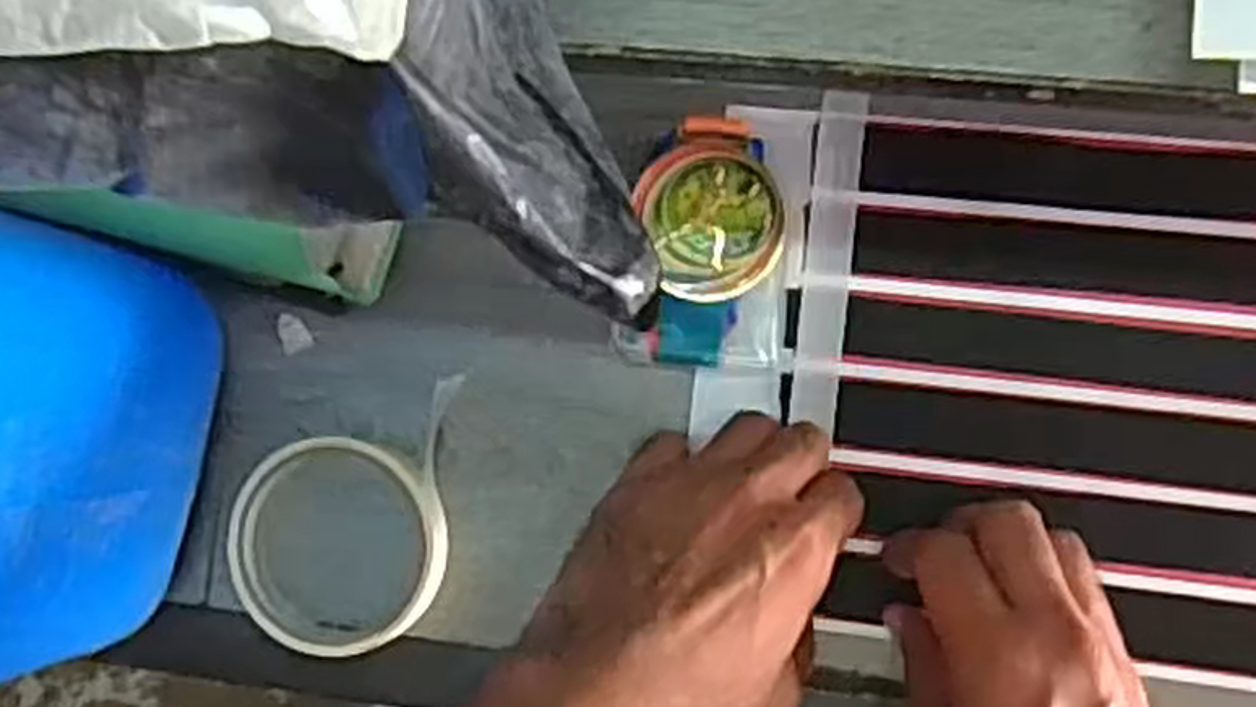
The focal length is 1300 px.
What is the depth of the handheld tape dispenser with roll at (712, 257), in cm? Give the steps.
Opposite edges: (716, 116), (698, 366)
Real size ≈ 10.2 cm
Apparent size = √((716 - 698)² + (366 - 116)²) = 251 px
Depth = focal length · real size / apparent size = 1300 · 10.2 / 251 = 52.8 cm
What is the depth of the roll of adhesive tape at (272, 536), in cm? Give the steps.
Opposite edges: (463, 375), (270, 637)
Real size ≈ 13.7 cm
Apparent size = √((463 - 270)² + (637 - 375)²) = 325 px
Depth = focal length · real size / apparent size = 1300 · 13.7 / 325 = 54.8 cm
